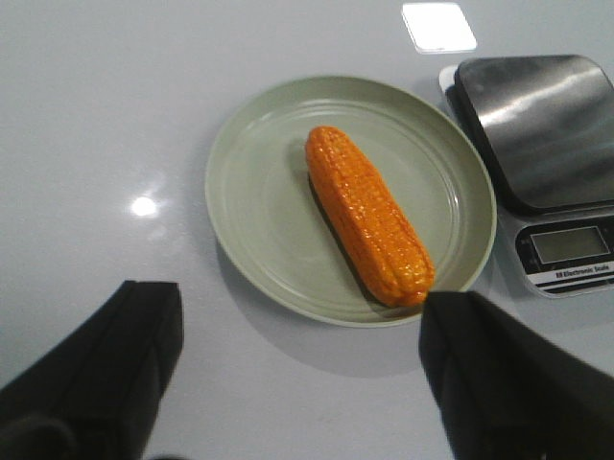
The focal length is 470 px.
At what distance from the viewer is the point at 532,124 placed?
1.162 feet

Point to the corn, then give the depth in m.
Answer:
(366, 216), 0.284 m

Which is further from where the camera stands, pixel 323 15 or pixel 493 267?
pixel 323 15

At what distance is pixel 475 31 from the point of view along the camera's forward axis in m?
0.461

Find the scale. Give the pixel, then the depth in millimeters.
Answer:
[547,134], 351 millimeters

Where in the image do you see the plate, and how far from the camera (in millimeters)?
[260, 205], 320 millimeters

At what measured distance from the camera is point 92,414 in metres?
0.071

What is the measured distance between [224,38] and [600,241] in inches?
12.99

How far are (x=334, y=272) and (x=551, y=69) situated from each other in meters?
0.253

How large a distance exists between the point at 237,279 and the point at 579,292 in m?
0.221

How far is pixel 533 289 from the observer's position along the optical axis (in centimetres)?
30.1

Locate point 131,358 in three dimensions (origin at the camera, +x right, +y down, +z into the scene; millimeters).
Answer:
(-31, 26, 83)

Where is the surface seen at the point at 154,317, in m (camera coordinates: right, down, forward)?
(-0.031, 0.022, 0.095)

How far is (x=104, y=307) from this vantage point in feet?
0.320

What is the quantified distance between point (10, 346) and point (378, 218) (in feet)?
0.721

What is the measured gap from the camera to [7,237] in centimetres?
29.2

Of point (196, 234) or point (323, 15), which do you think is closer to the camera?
point (196, 234)

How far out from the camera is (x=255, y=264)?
0.291 m

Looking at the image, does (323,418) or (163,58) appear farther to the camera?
(163,58)

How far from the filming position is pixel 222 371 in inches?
10.73
